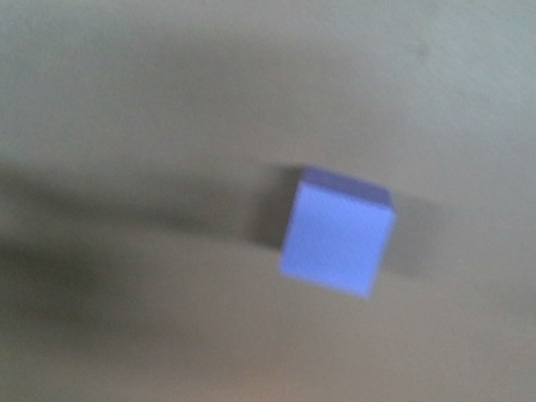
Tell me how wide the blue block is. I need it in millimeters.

Close to 62 mm.

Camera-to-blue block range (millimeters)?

About 314 mm from the camera.

